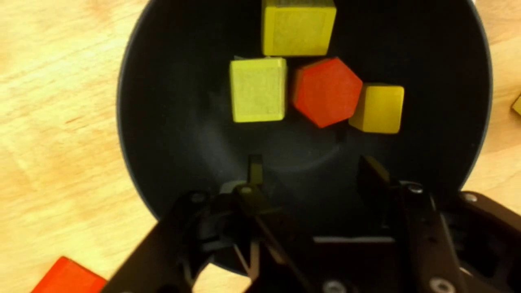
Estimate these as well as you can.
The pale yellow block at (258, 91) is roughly 1.2 inches across.
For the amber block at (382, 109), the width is 1.0 inches.
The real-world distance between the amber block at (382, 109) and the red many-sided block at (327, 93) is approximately 1.3 inches.
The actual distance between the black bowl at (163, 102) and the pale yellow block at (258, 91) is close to 2.1 inches.
